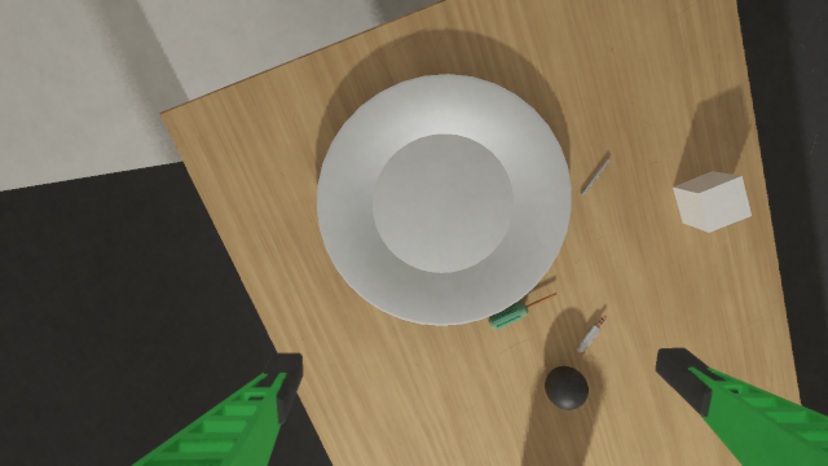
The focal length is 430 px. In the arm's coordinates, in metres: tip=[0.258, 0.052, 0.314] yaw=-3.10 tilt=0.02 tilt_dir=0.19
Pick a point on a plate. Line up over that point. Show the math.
Plate: at (444, 199)
Where the gripper would land: (434, 199)
Gap right in the picture ≈ 0.010 m
Gap up in the picture ≈ 0.000 m
Picture right, in the arm's axes = (cos(yaw), sin(yaw)) = (cos(-3.10), sin(-3.10)) = (-0.999, -0.042)
Picture up, in the arm's axes = (-sin(yaw), cos(yaw)) = (0.042, -0.999)
Move = gap right × picture right + gap up × picture up = 0.010 × (-0.999, -0.042) + 0.000 × (0.042, -0.999) = (-0.010, 0.000) m
Goal = tip + move = (0.258, 0.052) + (-0.010, 0.000) = (0.248, 0.052) m
Length of the move = √((-0.010)² + 0.000²) = 0.010 m
Lined up to begin with (within 0.02 m)? 0.010 < 0.02, so yes
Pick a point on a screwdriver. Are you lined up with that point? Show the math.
Screwdriver: at (512, 313)
Where the gripper would land: (434, 199)
Gap right in the picture ≈ 0.080 m
Gap up in the picture ≈ -0.113 m
Picture right, in the arm's axes = (cos(yaw), sin(yaw)) = (cos(-3.10), sin(-3.10)) = (-0.999, -0.042)
Picture up, in the arm's axes = (-sin(yaw), cos(yaw)) = (0.042, -0.999)
Move = gap right × picture right + gap up × picture up = 0.080 × (-0.999, -0.042) + (-0.113) × (0.042, -0.999) = (-0.085, 0.110) m
Goal = tip + move = (0.258, 0.052) + (-0.085, 0.110) = (0.173, 0.162) m
Length of the move = √((-0.085)² + 0.110²) = 0.139 m
Lined up (within 0.02 m)? 0.139 ≥ 0.02, so no
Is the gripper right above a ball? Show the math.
Ball: at (566, 387)
Where the gripper would land: (434, 199)
Gap right in the picture ≈ 0.131 m
Gap up in the picture ≈ -0.182 m
Picture right, in the arm's axes = (cos(yaw), sin(yaw)) = (cos(-3.10), sin(-3.10)) = (-0.999, -0.042)
Picture up, in the arm's axes = (-sin(yaw), cos(yaw)) = (0.042, -0.999)
Move = gap right × picture right + gap up × picture up = 0.131 × (-0.999, -0.042) + (-0.182) × (0.042, -0.999) = (-0.139, 0.176) m
Goal = tip + move = (0.258, 0.052) + (-0.139, 0.176) = (0.119, 0.228) m
Length of the move = √((-0.139)² + 0.176²) = 0.224 m
Lined up (within 0.02 m)? 0.224 ≥ 0.02, so no
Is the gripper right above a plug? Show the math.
Plug: at (590, 335)
Where the gripper would land: (434, 199)
Gap right in the picture ≈ 0.162 m
Gap up in the picture ≈ -0.141 m
Picture right, in the arm's axes = (cos(yaw), sin(yaw)) = (cos(-3.10), sin(-3.10)) = (-0.999, -0.042)
Picture up, in the arm's axes = (-sin(yaw), cos(yaw)) = (0.042, -0.999)
Move = gap right × picture right + gap up × picture up = 0.162 × (-0.999, -0.042) + (-0.141) × (0.042, -0.999) = (-0.168, 0.134) m
Goal = tip + move = (0.258, 0.052) + (-0.168, 0.134) = (0.090, 0.186) m
Length of the move = √((-0.168)² + 0.134²) = 0.215 m
Lined up (within 0.02 m)? 0.215 ≥ 0.02, so no
